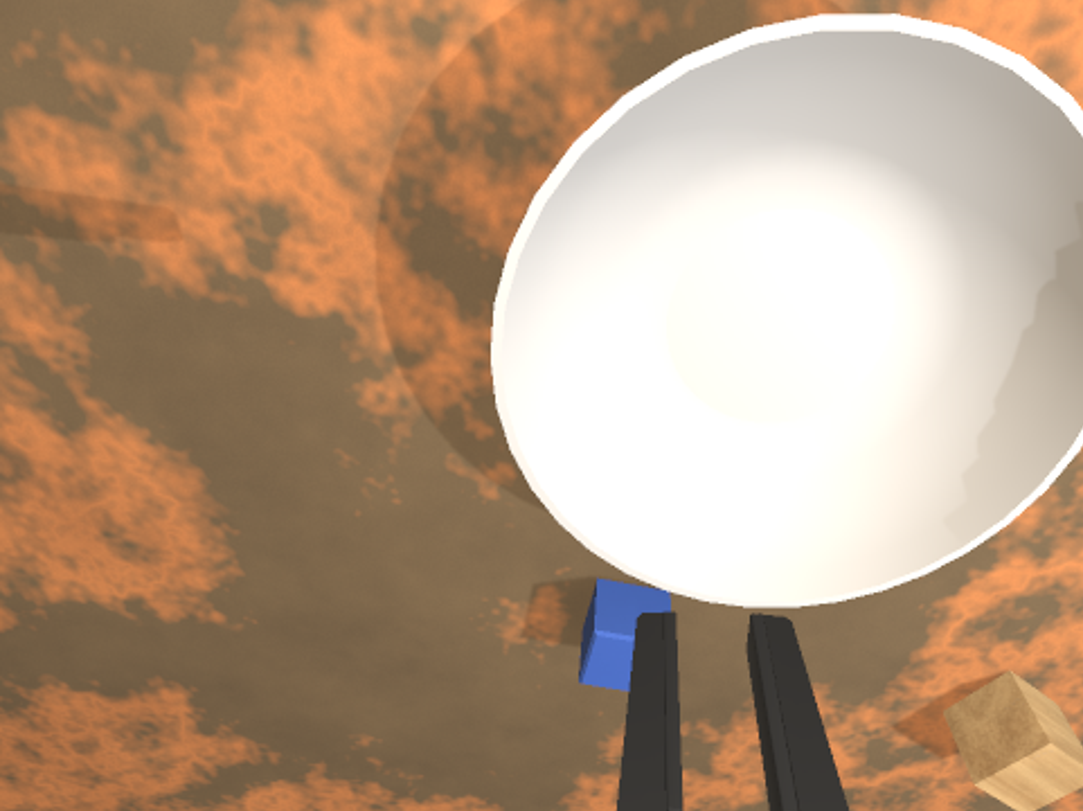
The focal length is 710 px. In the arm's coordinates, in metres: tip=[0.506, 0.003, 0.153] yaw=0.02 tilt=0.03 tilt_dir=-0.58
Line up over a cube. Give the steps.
Cube: pixel (615, 631)
Going straight down, the gripper lands at: (670, 288)
Gap right in the image ≈ -0.019 m
Gap up in the image ≈ -0.131 m
Image right, in the arm's axes = (cos(yaw), sin(yaw)) = (cos(0.02), sin(0.02)) = (1.000, 0.020)
Image up, in the arm's axes = (-sin(yaw), cos(yaw)) = (-0.020, 1.000)
Move = gap right · image right + gap up · image up = -0.019 · (1.000, 0.020) + (-0.131) · (-0.020, 1.000) = (-0.016, -0.131) m
Target = tip + move = (0.506, 0.003) + (-0.016, -0.131) = (0.490, -0.128) m
Length of the move = √((-0.016)² + (-0.131)²) = 0.132 m
Lined up before moving (within 0.02 m)? 0.132 ≥ 0.02, so no
